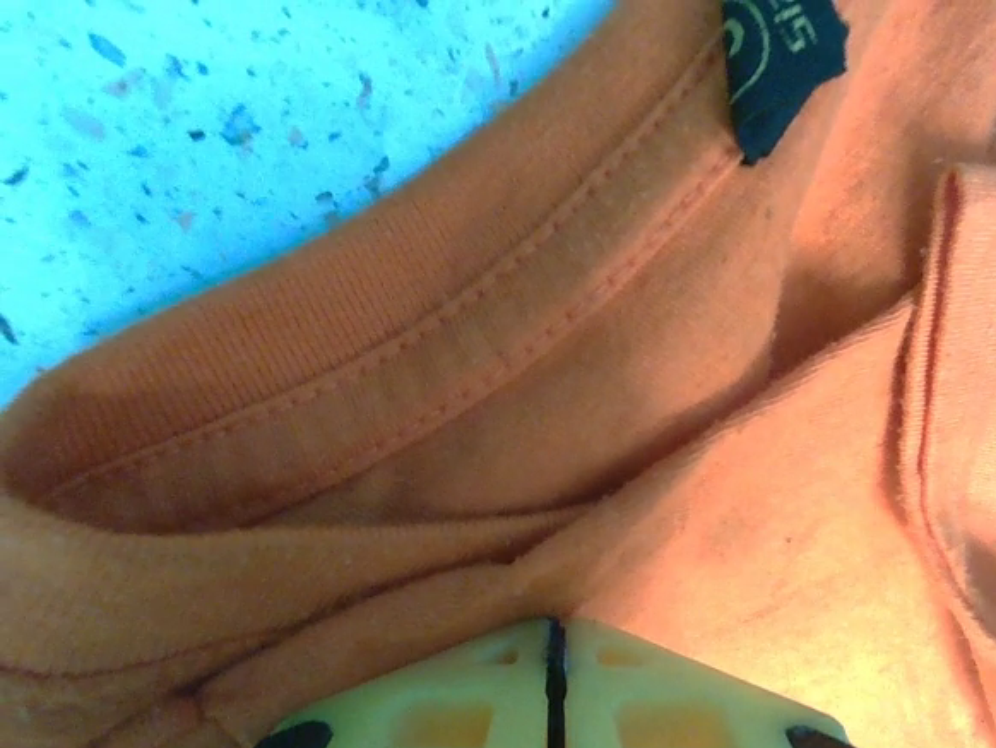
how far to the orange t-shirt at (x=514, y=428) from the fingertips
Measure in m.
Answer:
around 0.038 m
